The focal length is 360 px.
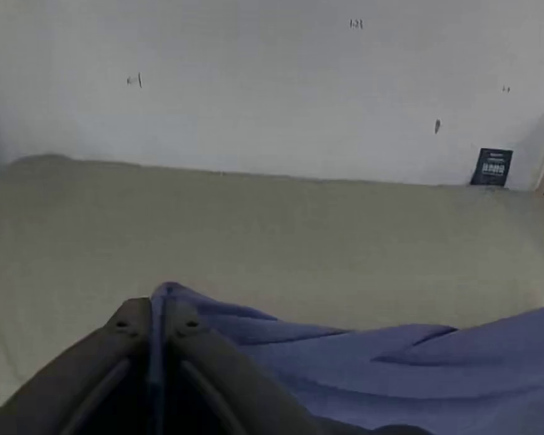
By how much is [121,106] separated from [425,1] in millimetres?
977

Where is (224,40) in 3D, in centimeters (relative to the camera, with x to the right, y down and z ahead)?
(-11.1, -48.0, 88.3)

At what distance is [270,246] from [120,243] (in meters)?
0.335

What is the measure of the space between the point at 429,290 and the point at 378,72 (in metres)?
0.612

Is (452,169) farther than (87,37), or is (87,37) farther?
(452,169)

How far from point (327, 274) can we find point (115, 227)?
1.611 feet

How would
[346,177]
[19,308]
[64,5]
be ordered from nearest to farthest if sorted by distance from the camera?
[19,308] < [64,5] < [346,177]

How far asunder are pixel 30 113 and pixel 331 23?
99.4 cm

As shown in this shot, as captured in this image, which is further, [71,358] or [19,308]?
[19,308]

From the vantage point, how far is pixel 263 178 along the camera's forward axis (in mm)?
1064

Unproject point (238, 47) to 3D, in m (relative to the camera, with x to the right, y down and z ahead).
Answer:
(-0.075, -0.463, 0.899)

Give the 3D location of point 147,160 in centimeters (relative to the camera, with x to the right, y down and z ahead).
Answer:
(-39.6, -18.0, 107.7)

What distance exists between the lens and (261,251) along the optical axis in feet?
2.607

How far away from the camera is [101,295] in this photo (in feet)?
1.996

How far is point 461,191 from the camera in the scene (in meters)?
1.139

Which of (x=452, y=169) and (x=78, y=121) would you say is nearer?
(x=78, y=121)

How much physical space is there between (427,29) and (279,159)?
612 mm

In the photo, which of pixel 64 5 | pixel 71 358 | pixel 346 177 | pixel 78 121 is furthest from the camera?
pixel 346 177

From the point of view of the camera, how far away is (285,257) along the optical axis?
0.787 m

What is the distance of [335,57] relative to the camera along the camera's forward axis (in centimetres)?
94.4

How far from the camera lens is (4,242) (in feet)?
2.122

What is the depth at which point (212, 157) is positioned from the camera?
3.571ft

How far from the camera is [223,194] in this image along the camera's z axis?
964 millimetres
